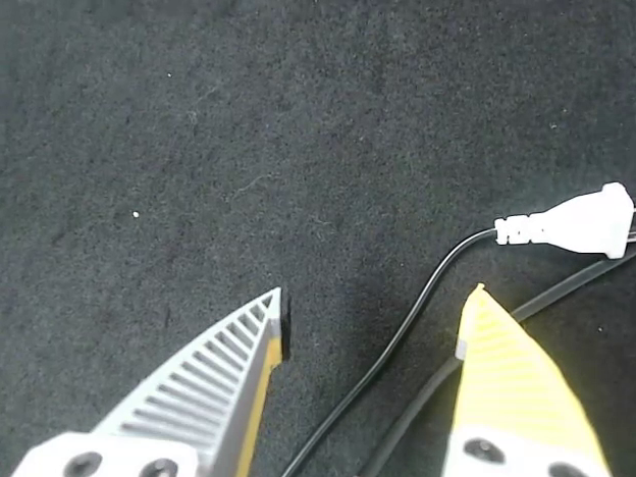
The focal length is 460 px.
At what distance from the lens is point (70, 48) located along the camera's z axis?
18.1 centimetres

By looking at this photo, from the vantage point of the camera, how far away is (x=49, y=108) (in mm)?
178

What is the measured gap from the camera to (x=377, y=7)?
179mm

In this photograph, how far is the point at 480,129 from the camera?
0.562ft

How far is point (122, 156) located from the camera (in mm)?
174

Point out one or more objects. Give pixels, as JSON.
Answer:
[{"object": "black cable", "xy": [400, 334]}]

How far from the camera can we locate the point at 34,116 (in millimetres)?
177

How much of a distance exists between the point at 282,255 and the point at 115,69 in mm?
98

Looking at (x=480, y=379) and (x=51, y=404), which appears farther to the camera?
(x=51, y=404)

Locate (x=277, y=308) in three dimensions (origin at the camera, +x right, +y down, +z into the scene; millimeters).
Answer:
(-11, 18, 122)

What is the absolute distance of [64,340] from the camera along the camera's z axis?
0.166 meters

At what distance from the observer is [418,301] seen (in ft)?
0.536

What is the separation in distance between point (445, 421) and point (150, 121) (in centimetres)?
15.2

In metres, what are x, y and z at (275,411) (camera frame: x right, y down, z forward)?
(-0.015, 0.059, 0.161)

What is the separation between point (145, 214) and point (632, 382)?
0.180m

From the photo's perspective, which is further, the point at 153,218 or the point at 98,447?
the point at 153,218

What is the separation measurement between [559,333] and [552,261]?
0.025m
